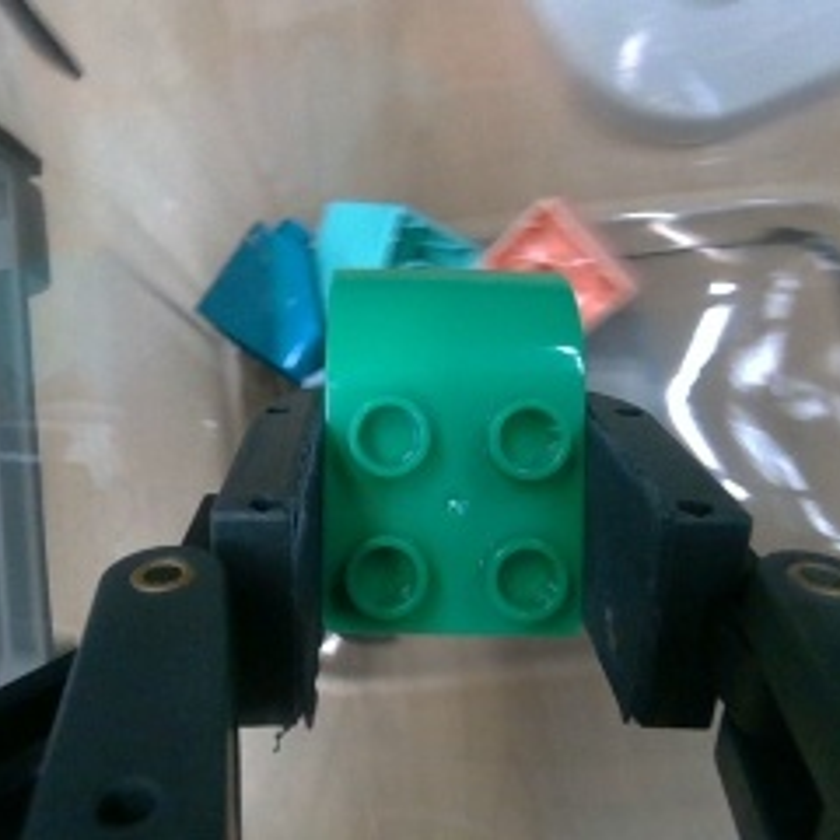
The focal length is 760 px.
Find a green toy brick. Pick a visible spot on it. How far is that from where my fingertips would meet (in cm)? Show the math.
Where the fingertips would meet: at (430, 463), depth ~ 11.2 cm
Green toy brick: at (456, 393), depth ~ 10.1 cm
Forward = object depth - fingertip depth = 10.1 - 11.2 = -1.1 cm
Right of the fingertips ~ 0.3 cm
Down from the fingertips ~ -1.0 cm
Distance = sqrt(forward**2 + right**2 + down**2) = sqrt((-1.1)**2 + 0.3**2 + (-1.0)**2) = 1.5 cm
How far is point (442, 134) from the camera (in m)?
0.234
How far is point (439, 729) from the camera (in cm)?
21.3
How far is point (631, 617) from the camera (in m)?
0.082
